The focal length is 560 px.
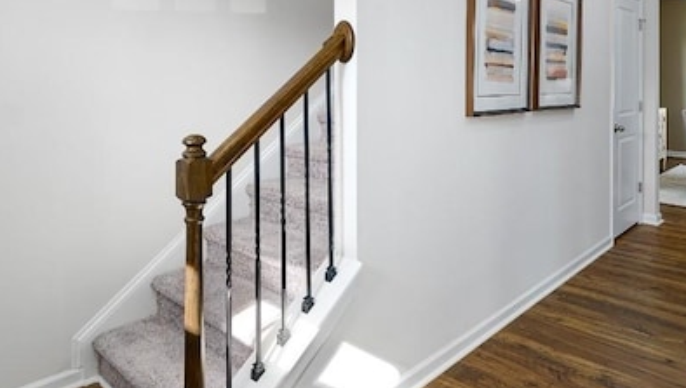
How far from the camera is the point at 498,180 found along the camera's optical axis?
2.83m

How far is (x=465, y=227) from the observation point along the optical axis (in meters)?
2.61

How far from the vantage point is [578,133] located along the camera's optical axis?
12.0 feet

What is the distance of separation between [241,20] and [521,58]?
1.47 m

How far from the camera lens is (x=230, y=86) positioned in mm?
2942

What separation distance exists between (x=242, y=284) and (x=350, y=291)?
0.73 m

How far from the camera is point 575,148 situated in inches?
143

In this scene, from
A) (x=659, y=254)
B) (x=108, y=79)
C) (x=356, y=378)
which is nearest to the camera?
(x=356, y=378)

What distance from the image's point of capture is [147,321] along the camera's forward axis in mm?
2710

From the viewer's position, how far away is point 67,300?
2.50 meters

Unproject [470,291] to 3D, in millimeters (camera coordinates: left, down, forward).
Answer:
(-625, 472, 2691)

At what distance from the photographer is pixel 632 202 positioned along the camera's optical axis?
15.7ft

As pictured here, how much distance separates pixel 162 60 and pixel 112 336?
1.25 meters

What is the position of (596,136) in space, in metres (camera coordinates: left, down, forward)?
(-1.85, -0.42, 3.94)

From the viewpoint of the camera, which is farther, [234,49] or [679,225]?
[679,225]

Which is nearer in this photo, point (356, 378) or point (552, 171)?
point (356, 378)

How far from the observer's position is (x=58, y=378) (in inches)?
97.8

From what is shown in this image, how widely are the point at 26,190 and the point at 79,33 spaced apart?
0.67m

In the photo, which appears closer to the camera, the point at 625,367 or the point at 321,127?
the point at 625,367

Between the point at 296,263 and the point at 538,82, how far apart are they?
1.76 m

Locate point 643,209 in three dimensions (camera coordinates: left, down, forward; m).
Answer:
(-2.78, 0.14, 4.96)

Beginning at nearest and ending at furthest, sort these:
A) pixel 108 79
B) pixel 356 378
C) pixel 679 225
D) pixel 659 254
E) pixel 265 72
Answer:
pixel 356 378, pixel 108 79, pixel 265 72, pixel 659 254, pixel 679 225

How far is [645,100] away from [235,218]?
388cm
